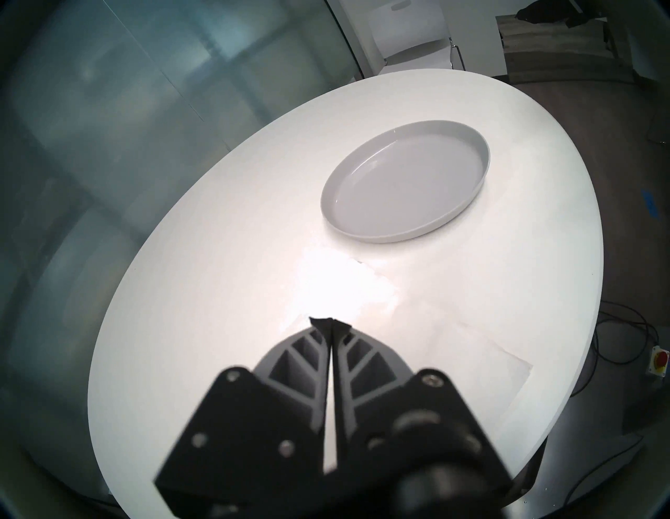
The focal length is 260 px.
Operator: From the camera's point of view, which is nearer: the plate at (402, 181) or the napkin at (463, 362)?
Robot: the napkin
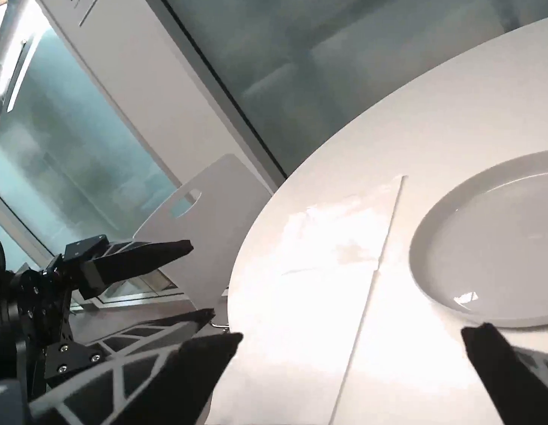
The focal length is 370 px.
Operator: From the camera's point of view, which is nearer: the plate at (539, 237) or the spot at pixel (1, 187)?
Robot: the plate at (539, 237)
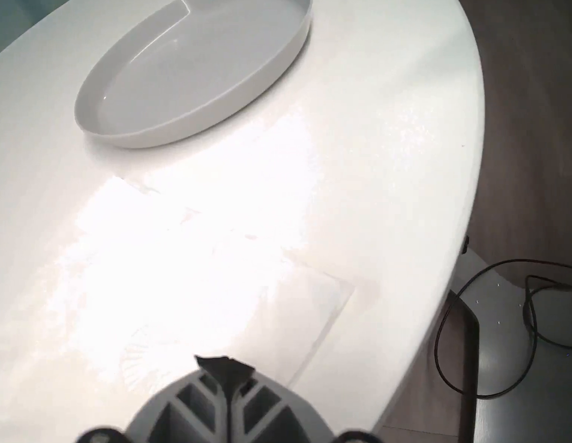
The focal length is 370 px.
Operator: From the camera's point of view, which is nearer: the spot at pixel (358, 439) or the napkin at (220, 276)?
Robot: the spot at pixel (358, 439)
